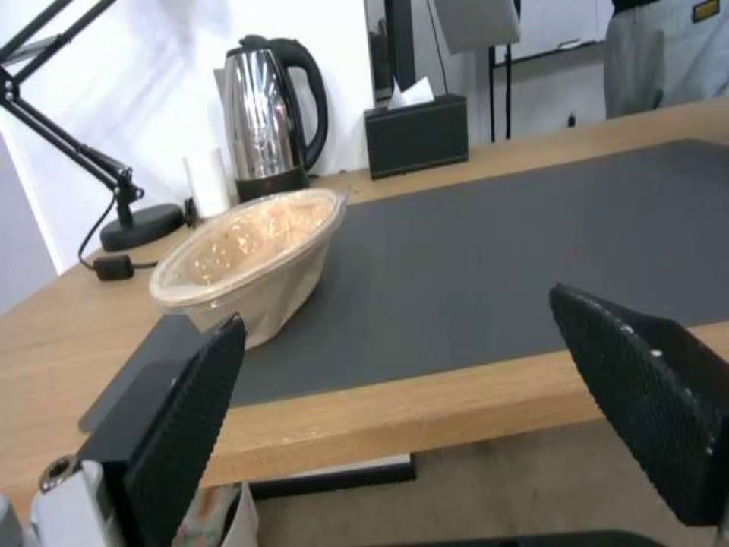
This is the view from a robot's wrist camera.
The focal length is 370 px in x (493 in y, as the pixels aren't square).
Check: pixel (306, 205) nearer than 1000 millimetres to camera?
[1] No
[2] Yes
[2] Yes
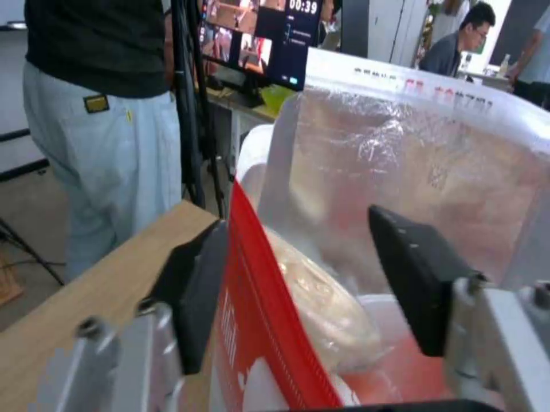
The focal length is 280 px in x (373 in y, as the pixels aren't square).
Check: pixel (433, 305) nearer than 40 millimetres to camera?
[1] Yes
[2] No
[2] No
